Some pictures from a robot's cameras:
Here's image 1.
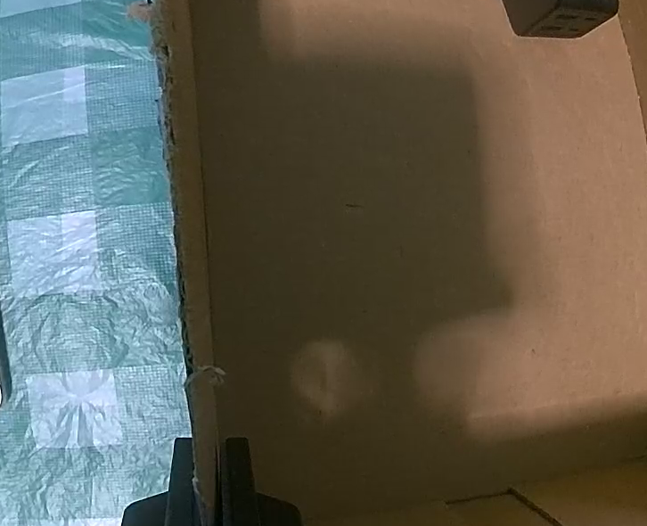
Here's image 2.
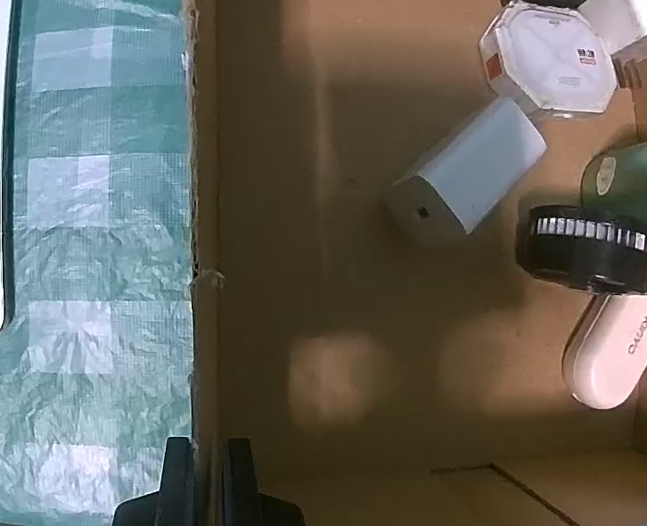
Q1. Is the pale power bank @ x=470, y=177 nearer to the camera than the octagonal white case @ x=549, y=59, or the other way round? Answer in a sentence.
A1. In this photo, of the octagonal white case @ x=549, y=59 and the pale power bank @ x=470, y=177, the one closer to the camera is the pale power bank.

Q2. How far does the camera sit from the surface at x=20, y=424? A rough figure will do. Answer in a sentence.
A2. Along the camera's viewing axis, the surface at x=20, y=424 is 8 inches out.

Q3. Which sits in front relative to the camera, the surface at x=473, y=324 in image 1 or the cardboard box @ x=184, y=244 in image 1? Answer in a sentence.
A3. Comparing the surface at x=473, y=324 in image 1 and the cardboard box @ x=184, y=244 in image 1, the smaller distance from the camera belongs to the cardboard box @ x=184, y=244 in image 1.

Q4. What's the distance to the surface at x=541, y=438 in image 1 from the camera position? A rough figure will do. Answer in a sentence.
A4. The range from the camera to the surface at x=541, y=438 in image 1 is 9 inches.

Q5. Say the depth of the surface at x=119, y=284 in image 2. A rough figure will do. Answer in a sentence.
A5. The distance between the camera and the surface at x=119, y=284 in image 2 comes out to 8 inches.

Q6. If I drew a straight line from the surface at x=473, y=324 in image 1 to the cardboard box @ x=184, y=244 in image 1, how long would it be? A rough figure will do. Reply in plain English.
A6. Straight-line distance, the surface at x=473, y=324 in image 1 to the cardboard box @ x=184, y=244 in image 1: 6 inches.

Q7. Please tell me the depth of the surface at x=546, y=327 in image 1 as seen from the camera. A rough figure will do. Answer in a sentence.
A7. The estimated depth of the surface at x=546, y=327 in image 1 from the camera is 9 inches.

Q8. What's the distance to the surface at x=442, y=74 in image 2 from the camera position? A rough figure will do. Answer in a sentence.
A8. The surface at x=442, y=74 in image 2 has a depth from the camera of 9 inches.

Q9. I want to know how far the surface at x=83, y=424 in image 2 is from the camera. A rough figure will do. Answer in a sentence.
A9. The camera sees the surface at x=83, y=424 in image 2 at a depth of 8 inches.

